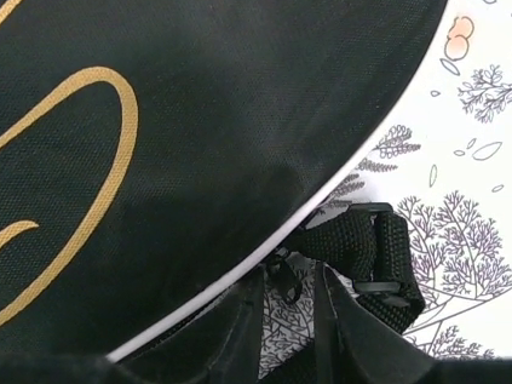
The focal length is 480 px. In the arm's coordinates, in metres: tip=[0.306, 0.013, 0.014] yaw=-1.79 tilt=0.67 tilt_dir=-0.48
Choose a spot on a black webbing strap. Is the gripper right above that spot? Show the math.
Black webbing strap: at (362, 242)
Where the gripper would land: (285, 274)
Error right in the image: about 0.024 m
Error up in the image: about 0.011 m
Image right, in the arm's axes = (cos(yaw), sin(yaw)) = (cos(-1.79), sin(-1.79)) = (-0.217, -0.976)
Image up, in the arm's axes = (-sin(yaw), cos(yaw)) = (0.976, -0.217)
Move = error right * image right + error up * image up = 0.024 * (-0.217, -0.976) + 0.011 * (0.976, -0.217) = (0.006, -0.026) m
Target = tip + move = (0.306, 0.013) + (0.006, -0.026) = (0.312, -0.013) m
Length of the move = sqrt(0.006^2 + (-0.026)^2) = 0.027 m
Lined up (within 0.02 m)? 0.027 >= 0.02, so no
